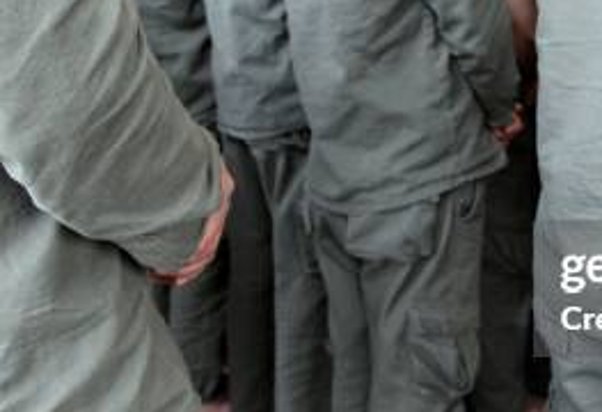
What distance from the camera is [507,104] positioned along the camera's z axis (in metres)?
1.76

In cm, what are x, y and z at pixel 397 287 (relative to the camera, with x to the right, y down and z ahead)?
(18, 15, 176)

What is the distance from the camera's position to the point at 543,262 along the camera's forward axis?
140cm

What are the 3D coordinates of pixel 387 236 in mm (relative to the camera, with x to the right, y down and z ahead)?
(162, 57, 1734)

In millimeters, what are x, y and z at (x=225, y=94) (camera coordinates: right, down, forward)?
(-175, -263, 2225)

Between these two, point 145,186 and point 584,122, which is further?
point 584,122

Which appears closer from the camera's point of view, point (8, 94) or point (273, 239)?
point (8, 94)

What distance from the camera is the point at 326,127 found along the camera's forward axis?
1.78 meters

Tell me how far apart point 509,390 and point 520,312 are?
0.72 feet

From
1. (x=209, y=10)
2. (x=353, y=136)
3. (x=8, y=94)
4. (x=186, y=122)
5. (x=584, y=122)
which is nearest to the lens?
(x=8, y=94)

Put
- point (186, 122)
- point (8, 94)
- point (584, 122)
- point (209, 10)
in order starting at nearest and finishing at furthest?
point (8, 94)
point (186, 122)
point (584, 122)
point (209, 10)

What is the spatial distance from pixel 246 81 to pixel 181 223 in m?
1.34

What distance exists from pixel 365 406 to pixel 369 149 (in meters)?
0.56

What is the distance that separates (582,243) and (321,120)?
2.11ft

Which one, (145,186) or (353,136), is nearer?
(145,186)

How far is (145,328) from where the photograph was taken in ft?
2.91

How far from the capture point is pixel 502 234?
259cm

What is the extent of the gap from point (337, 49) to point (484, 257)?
1098 millimetres

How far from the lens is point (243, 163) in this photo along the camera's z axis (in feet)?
7.89

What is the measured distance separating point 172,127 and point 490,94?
3.40 feet

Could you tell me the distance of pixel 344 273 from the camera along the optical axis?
1883 millimetres

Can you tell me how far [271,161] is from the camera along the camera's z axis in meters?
2.20

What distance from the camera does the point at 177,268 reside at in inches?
36.2
